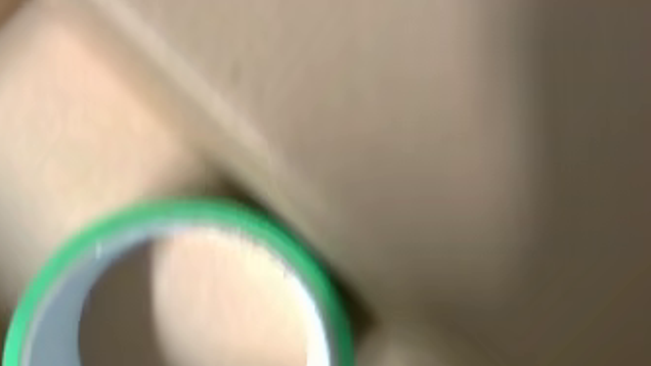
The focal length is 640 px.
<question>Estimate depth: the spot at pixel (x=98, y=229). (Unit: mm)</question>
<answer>155 millimetres</answer>
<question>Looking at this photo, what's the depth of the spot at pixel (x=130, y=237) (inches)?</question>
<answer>6.2 inches</answer>
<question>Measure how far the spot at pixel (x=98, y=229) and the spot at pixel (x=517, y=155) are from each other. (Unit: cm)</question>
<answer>9.9 centimetres</answer>
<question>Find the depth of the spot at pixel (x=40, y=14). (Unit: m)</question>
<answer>0.205 metres</answer>
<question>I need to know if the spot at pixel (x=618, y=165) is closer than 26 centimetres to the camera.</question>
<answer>Yes</answer>
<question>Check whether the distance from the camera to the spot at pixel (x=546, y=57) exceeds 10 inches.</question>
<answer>No</answer>
